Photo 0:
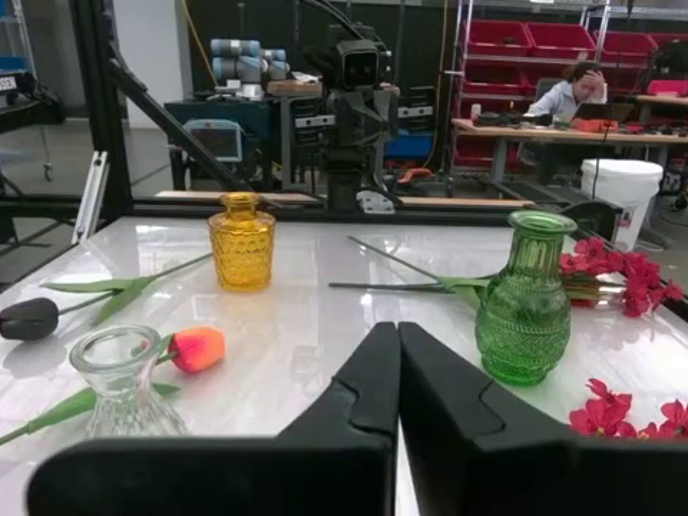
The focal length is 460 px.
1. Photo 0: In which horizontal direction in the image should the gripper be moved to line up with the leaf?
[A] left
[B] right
A
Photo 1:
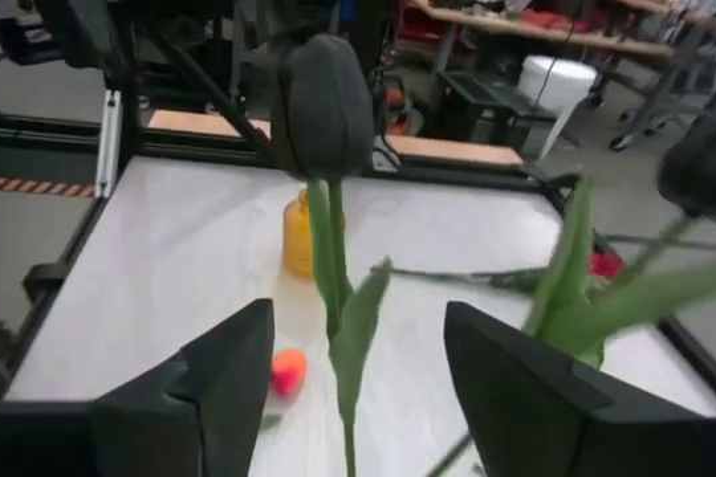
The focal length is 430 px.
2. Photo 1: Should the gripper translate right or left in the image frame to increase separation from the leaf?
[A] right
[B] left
B
